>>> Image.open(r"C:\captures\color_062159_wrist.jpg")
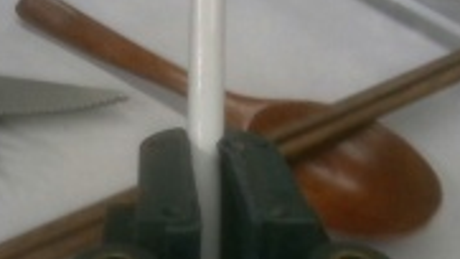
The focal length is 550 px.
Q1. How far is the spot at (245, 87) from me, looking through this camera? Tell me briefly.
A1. It's about 215 millimetres away.

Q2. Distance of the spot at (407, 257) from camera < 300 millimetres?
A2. yes

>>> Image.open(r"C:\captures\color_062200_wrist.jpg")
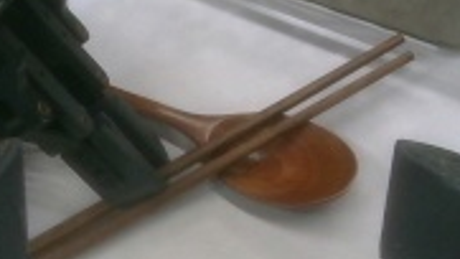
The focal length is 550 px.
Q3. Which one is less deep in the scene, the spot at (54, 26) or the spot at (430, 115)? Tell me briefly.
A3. It's the spot at (54, 26).

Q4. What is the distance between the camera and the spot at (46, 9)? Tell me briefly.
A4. About 210 millimetres.

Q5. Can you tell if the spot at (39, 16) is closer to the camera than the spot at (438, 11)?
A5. yes

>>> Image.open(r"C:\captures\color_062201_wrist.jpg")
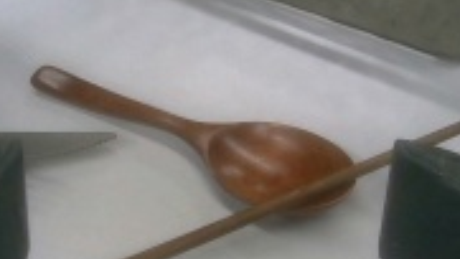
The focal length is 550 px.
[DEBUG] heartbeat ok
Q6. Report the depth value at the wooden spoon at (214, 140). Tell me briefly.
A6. 246 millimetres, roughly.

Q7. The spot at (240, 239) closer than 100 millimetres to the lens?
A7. no

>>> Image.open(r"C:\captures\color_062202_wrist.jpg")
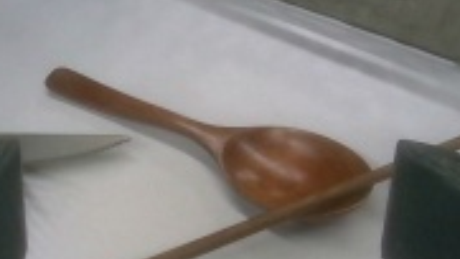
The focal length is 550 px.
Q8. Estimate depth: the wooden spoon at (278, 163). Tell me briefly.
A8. The camera is 230 millimetres from the wooden spoon at (278, 163).

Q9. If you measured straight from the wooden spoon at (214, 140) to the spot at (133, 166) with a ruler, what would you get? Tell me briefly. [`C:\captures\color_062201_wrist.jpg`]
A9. approx 43 millimetres

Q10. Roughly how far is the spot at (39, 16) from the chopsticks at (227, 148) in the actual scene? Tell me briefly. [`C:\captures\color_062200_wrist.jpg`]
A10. About 94 millimetres, straight-line.

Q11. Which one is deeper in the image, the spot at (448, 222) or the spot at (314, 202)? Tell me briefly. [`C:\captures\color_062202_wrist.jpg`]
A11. That would be the spot at (314, 202).

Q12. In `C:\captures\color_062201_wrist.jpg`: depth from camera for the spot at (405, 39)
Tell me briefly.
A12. 270 millimetres, roughly.

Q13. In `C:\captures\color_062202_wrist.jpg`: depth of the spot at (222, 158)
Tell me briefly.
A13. It's roughly 244 millimetres from the lens.

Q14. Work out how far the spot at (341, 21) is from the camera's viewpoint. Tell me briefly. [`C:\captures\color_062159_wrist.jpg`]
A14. Depth: 225 millimetres.

